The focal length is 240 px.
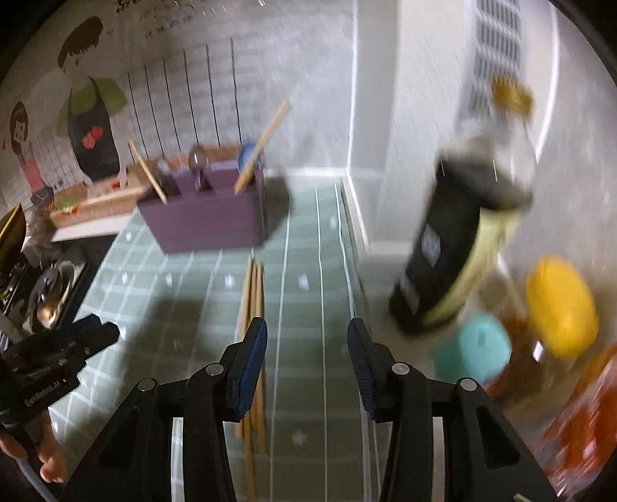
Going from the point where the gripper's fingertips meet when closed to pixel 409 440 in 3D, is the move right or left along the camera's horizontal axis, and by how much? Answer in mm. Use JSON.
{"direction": "right", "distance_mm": 25}

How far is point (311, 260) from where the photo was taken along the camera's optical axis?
1.083 ft

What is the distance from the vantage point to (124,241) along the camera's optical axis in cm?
36.3

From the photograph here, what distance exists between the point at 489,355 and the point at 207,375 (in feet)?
0.550

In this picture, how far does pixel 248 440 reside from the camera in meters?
0.173

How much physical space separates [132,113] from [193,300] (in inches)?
14.67

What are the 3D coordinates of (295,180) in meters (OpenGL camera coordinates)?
(-0.021, 0.146, -0.411)

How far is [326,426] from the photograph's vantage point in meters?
0.186

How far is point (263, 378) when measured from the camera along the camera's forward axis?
22.4 centimetres

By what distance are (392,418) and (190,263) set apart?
0.345 m

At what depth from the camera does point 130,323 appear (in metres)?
0.259

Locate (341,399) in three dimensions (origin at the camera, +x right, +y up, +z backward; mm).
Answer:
(34, -135, -204)

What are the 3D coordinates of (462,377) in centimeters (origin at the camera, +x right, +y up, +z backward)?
(10.3, -7.6, -11.9)

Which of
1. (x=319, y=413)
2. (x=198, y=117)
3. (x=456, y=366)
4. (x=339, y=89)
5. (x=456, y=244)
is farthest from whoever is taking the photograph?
(x=198, y=117)

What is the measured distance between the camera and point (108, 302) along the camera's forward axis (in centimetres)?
27.7

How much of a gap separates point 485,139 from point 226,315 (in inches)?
13.75

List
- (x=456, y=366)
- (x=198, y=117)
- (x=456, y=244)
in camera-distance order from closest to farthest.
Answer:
1. (x=456, y=366)
2. (x=456, y=244)
3. (x=198, y=117)

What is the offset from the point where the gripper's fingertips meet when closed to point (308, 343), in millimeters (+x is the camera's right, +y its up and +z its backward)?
(0, -54, -122)

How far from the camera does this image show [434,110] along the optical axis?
150 mm

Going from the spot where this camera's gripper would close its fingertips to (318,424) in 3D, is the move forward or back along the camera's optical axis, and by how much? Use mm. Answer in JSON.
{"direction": "forward", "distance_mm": 58}

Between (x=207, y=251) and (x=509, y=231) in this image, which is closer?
(x=509, y=231)

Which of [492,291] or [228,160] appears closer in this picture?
[492,291]

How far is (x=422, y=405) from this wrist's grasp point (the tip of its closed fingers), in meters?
0.081

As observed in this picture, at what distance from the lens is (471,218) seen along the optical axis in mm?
129

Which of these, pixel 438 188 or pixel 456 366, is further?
pixel 438 188

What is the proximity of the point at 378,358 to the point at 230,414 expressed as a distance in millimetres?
57

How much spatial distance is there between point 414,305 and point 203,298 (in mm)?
255
